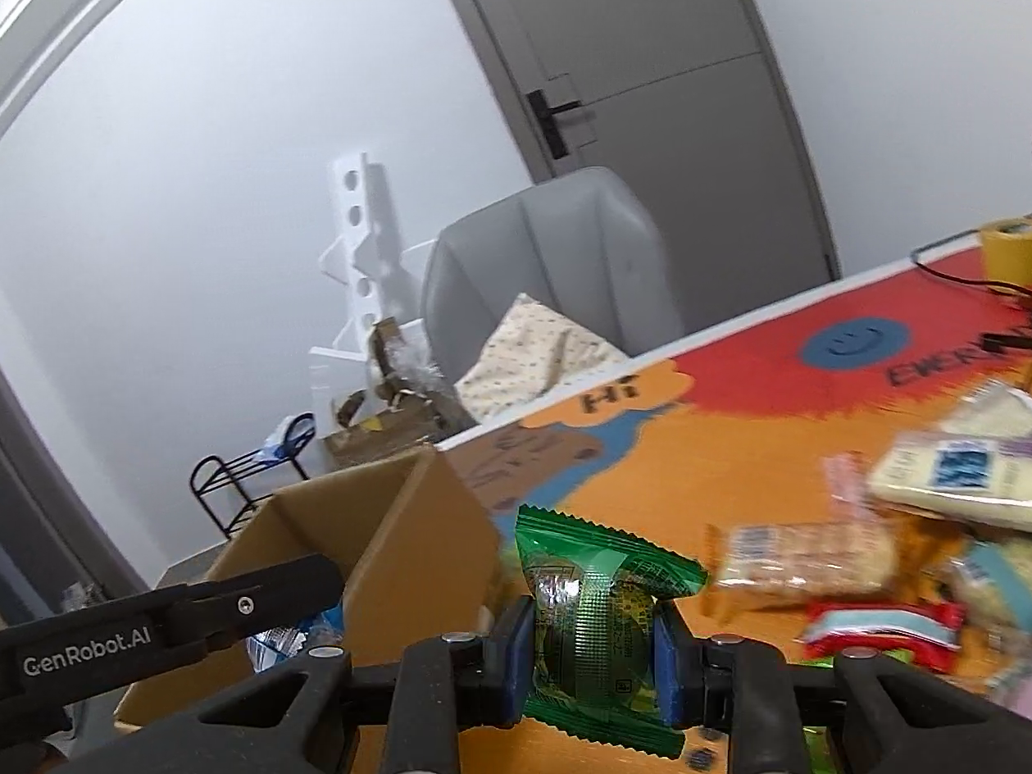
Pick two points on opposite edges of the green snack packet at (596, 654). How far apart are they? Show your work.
True size ~ 4.9 cm
Edge pixels: (585, 739), (614, 529)
Size in the image = sqrt((614 - 585)**2 + (739 - 529)**2) = 212 px
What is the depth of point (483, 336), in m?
1.131
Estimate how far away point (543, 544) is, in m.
0.143
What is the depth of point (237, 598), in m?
0.126
